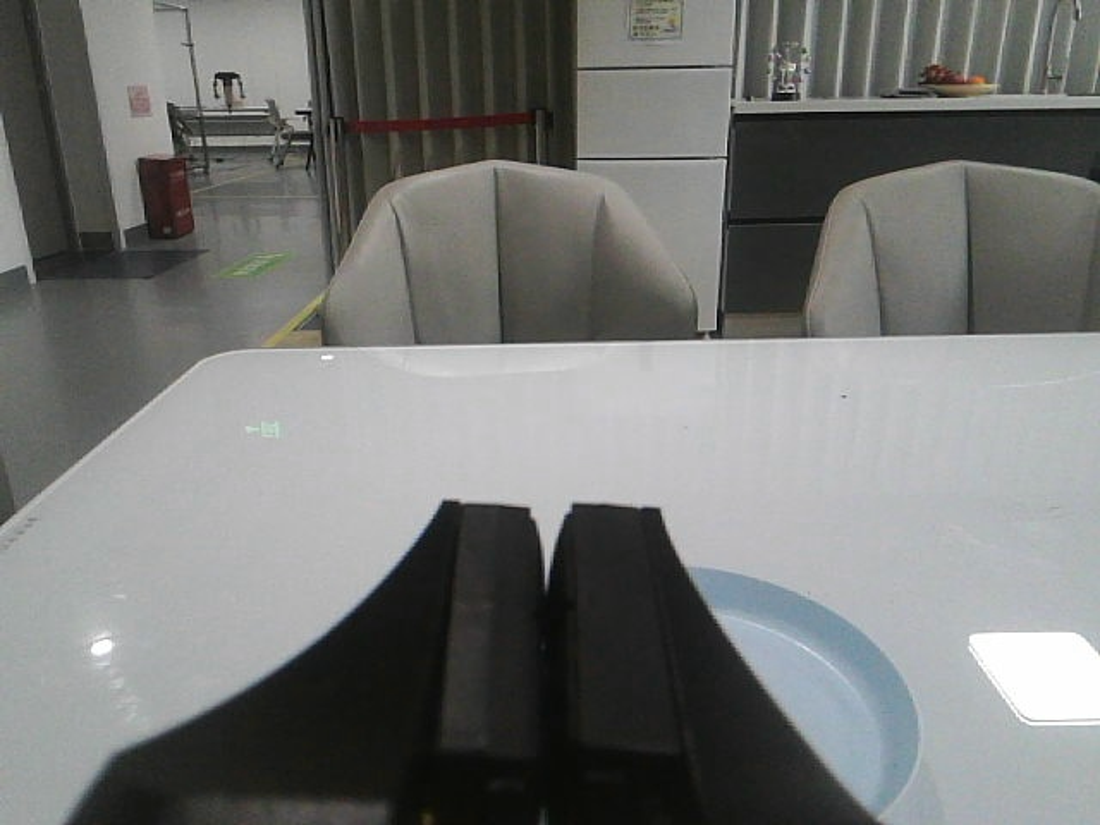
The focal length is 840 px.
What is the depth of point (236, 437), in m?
0.682
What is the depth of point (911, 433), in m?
0.663
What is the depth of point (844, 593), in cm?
46.2
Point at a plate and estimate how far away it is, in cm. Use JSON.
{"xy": [827, 674], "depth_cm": 40.0}
